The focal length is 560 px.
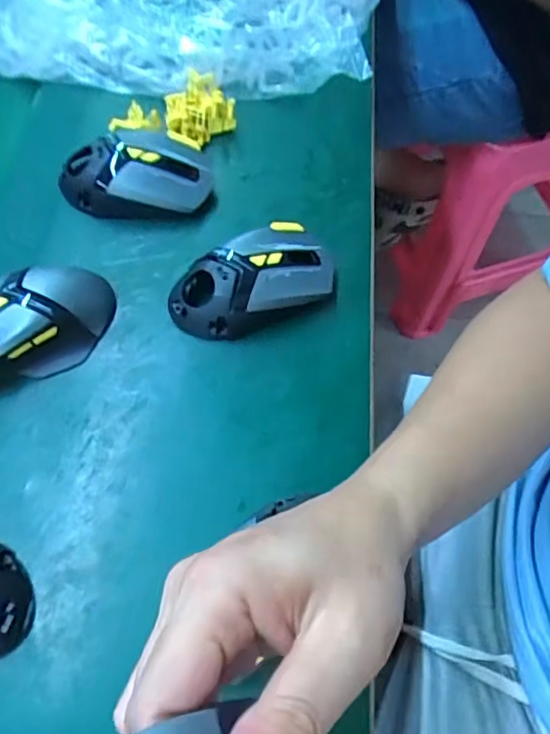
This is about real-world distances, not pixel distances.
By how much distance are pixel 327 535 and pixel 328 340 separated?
8.24 inches

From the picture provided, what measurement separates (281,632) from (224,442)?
188 mm

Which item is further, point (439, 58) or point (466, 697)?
point (439, 58)

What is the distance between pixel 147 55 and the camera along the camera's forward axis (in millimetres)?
518

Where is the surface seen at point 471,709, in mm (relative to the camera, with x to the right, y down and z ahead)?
(141, 246, 399)

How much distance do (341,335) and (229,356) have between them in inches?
3.22

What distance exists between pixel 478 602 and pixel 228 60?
0.504 meters

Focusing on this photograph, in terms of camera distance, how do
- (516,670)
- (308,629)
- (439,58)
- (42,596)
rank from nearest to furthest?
(308,629) → (42,596) → (516,670) → (439,58)

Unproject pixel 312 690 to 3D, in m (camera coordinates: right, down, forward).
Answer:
(0.011, 0.096, 0.166)

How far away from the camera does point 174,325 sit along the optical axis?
401 millimetres

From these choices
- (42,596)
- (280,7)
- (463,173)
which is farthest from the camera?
(463,173)

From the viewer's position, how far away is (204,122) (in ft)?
1.561

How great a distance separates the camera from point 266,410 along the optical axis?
378mm

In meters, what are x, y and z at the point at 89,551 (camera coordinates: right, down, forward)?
(-0.112, 0.111, 0.336)

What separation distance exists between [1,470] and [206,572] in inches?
9.10

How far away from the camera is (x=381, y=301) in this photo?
1137 millimetres

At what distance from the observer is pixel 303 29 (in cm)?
53.3

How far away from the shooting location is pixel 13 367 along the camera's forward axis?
1.238 ft

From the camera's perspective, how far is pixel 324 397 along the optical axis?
384 mm

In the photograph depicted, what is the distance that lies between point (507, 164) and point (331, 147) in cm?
46.9

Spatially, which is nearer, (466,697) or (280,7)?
(466,697)

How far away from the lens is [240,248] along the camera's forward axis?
386mm
